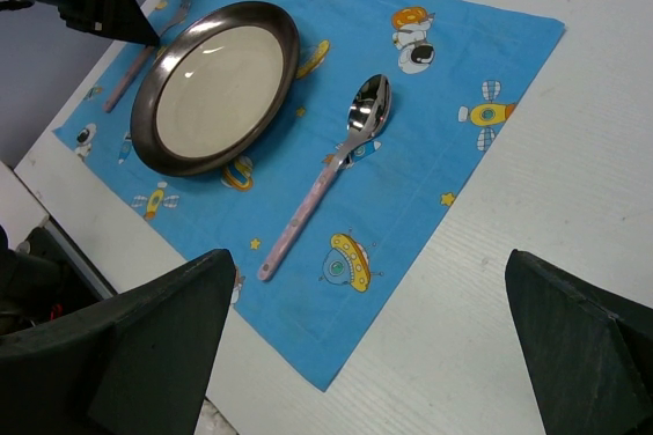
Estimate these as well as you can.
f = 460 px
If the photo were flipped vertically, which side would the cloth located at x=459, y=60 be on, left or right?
Right.
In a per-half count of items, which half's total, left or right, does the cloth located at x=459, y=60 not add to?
Left.
